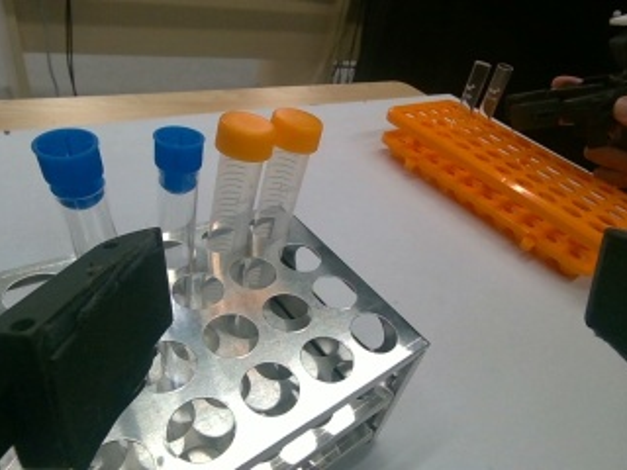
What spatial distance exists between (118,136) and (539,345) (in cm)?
36.9

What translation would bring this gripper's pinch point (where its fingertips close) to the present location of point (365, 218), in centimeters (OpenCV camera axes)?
(2.9, -2.1, 24.1)

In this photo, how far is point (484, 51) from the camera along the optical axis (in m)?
1.246

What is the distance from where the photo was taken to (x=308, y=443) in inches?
5.92

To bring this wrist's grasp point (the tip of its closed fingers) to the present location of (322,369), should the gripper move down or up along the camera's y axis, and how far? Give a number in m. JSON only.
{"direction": "down", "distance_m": 0.039}

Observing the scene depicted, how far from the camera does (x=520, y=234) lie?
35.8cm

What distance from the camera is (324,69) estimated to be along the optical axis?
1.886 metres

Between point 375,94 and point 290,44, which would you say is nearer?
point 375,94

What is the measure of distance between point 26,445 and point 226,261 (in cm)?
11.5

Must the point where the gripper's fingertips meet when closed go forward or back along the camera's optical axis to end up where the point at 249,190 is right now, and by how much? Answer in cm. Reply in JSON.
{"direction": "forward", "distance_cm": 5.1}

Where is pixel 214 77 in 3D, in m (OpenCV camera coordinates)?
(-0.476, -0.762, 2.074)

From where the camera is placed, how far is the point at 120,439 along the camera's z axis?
0.374 ft

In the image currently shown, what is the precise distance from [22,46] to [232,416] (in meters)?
1.569

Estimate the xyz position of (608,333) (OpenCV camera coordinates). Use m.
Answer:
(0.061, 0.021, 0.085)

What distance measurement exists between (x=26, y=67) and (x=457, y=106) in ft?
4.590

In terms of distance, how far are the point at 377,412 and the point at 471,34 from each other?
1.358 meters

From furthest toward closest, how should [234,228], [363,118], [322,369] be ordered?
[363,118] > [234,228] > [322,369]

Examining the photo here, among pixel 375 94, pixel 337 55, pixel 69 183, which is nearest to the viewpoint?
pixel 69 183

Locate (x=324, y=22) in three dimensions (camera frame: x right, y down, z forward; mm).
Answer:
(46, -891, 1778)

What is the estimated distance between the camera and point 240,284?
165 millimetres

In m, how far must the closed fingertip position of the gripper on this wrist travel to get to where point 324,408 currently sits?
0.052

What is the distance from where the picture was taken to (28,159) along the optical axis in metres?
0.321

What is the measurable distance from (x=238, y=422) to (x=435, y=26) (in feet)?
4.895

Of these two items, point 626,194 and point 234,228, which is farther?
point 626,194

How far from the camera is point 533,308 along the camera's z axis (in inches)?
12.10

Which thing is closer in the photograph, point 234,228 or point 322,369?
point 322,369

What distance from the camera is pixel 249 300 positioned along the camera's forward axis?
0.523 ft
